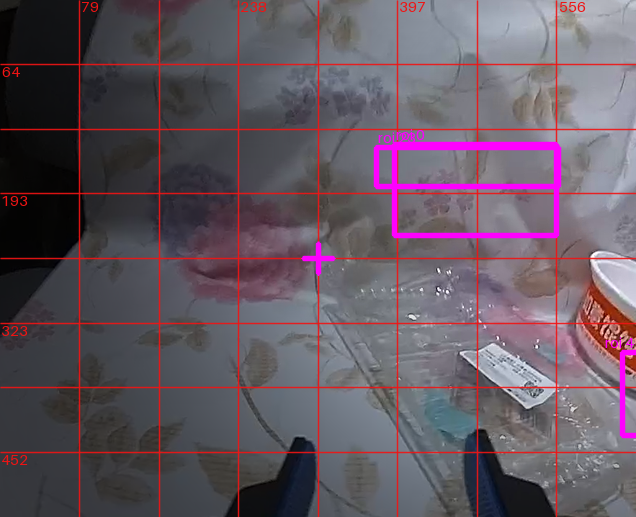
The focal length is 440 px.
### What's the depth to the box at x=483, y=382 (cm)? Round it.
That's 27cm.

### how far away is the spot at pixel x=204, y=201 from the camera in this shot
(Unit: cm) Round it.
Close to 35cm.

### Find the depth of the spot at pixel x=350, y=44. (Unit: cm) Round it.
Its depth is about 29cm.

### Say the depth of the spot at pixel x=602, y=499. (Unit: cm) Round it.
Maybe 19cm.

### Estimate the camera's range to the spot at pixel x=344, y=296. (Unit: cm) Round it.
37cm.

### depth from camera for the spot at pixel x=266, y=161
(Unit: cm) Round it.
That's 33cm.

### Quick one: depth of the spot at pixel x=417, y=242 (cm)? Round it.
About 36cm.

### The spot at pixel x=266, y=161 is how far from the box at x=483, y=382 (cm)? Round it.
Roughly 22cm in a straight line.

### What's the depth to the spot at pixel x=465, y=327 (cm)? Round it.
Maybe 34cm.

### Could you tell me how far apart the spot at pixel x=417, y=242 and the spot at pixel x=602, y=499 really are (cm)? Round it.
Somewhere around 24cm.

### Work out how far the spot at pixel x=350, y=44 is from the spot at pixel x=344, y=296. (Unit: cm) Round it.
I get 20cm.

